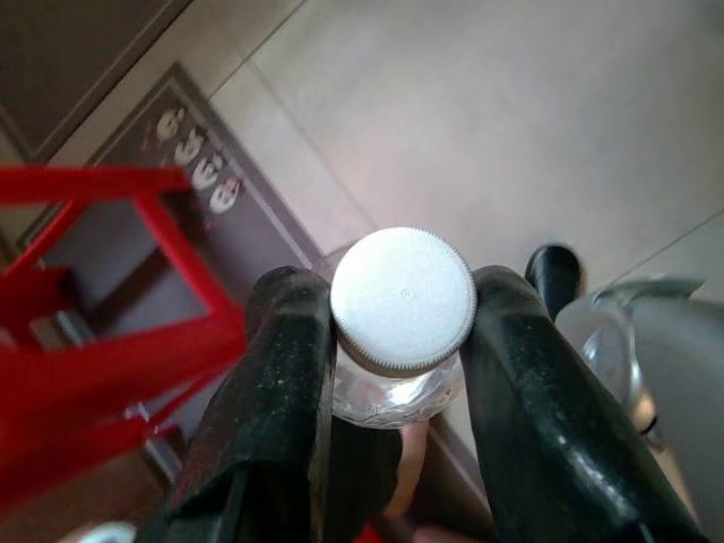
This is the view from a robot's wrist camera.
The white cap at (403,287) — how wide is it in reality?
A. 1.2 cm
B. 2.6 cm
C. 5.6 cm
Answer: B
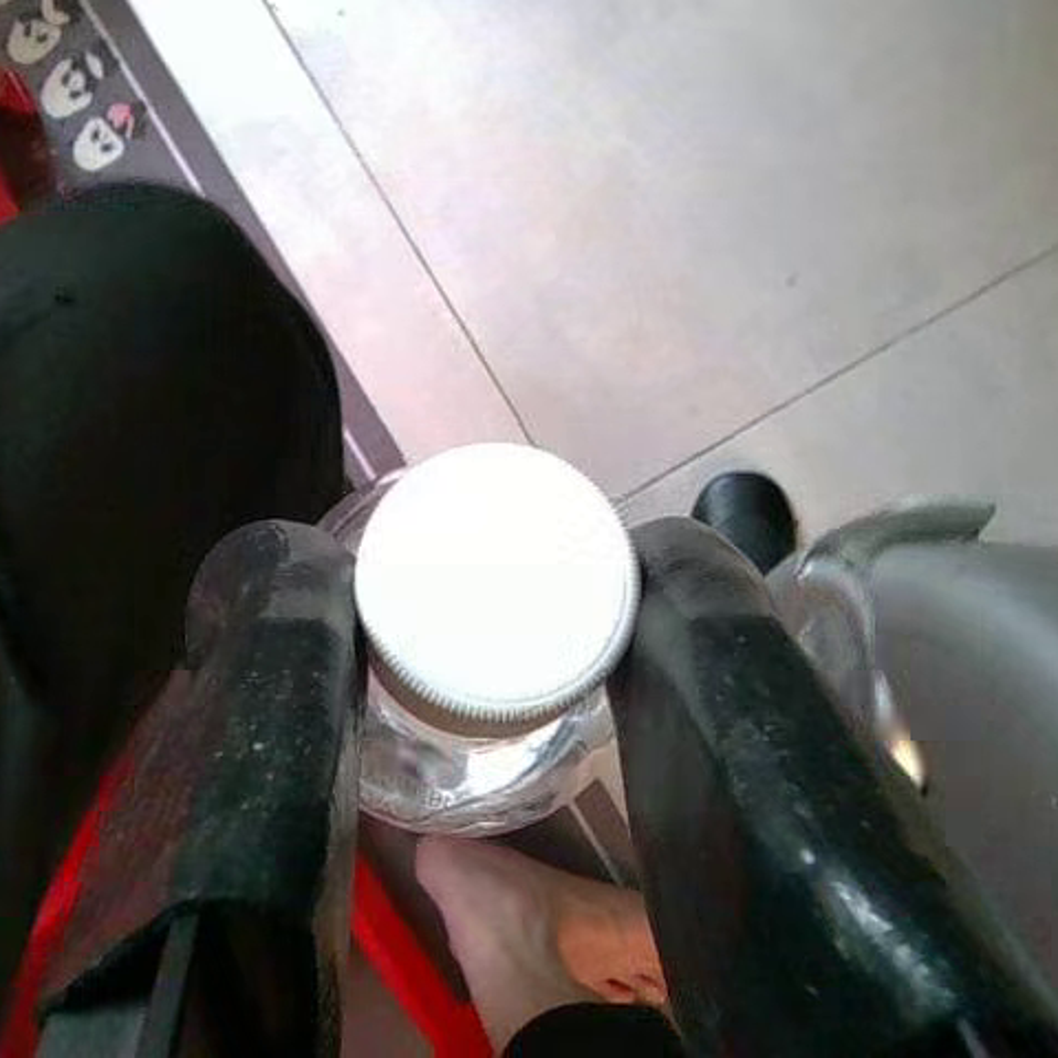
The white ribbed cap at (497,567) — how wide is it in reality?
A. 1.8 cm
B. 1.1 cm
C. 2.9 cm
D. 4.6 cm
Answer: C
